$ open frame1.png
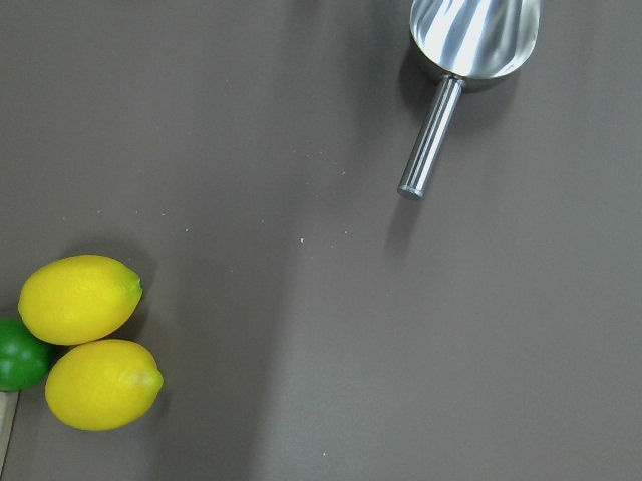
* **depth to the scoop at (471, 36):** 36 centimeters.
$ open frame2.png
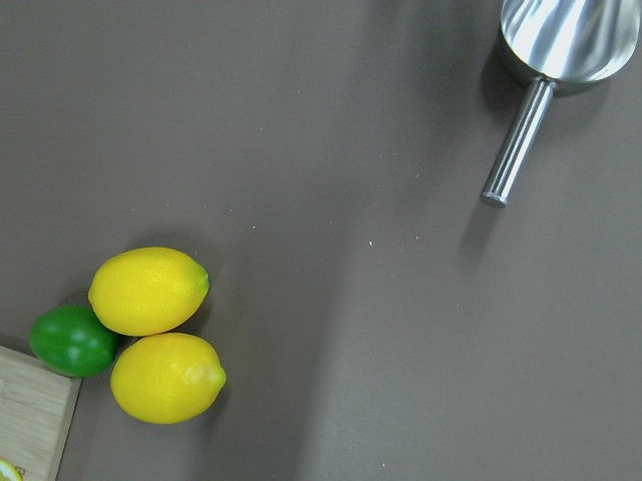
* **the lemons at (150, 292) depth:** 33 centimeters.
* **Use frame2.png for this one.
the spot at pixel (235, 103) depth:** 39 centimeters.
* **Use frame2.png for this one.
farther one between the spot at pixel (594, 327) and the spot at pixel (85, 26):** The spot at pixel (85, 26).
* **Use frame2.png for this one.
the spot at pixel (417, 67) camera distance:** 37 centimeters.
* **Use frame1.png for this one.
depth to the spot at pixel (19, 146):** 40 centimeters.
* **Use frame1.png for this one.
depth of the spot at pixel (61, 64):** 40 centimeters.
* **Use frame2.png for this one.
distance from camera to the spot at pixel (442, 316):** 36 centimeters.
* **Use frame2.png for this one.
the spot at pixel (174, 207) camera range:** 39 centimeters.
